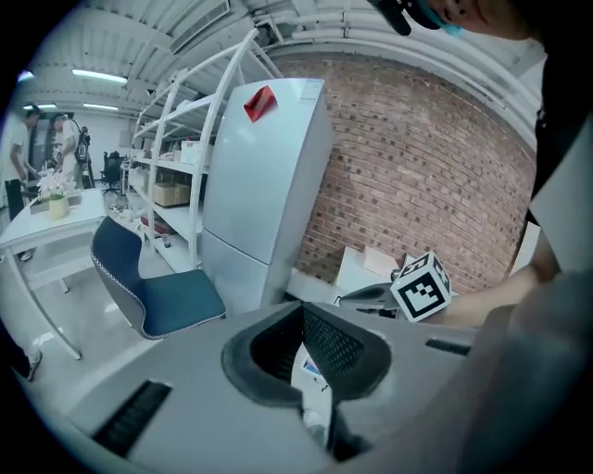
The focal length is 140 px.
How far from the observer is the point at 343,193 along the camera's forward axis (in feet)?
3.405

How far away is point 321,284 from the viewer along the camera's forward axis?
1218 millimetres

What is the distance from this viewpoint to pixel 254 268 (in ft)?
2.207

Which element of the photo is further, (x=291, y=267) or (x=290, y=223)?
(x=291, y=267)

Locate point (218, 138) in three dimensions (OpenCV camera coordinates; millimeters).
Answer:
(-444, -523, 597)

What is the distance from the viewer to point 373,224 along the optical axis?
100.8 cm

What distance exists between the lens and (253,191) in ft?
1.926

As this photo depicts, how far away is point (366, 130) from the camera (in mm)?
875

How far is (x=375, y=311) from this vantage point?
8.13 inches

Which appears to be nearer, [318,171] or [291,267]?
[318,171]

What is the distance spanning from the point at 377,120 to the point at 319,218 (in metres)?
0.927

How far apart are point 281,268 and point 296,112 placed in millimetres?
841

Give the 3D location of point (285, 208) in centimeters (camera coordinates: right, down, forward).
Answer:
(-6.5, -11.6, 59.1)

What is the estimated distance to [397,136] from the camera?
0.804 meters

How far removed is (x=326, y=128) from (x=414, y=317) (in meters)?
0.857

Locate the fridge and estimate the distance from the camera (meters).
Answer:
(263,176), 0.556 meters

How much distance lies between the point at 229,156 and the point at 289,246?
0.604 m

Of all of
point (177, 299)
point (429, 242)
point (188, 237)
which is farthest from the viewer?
point (429, 242)
